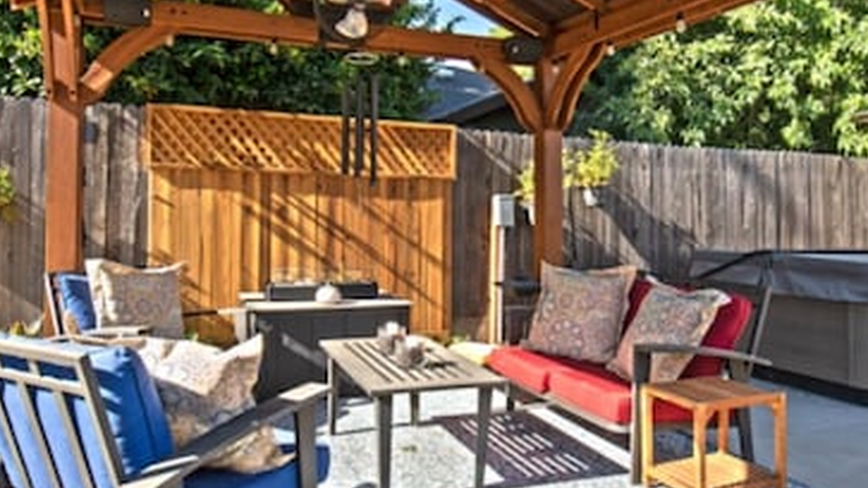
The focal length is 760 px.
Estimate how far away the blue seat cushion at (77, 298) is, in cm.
471.5
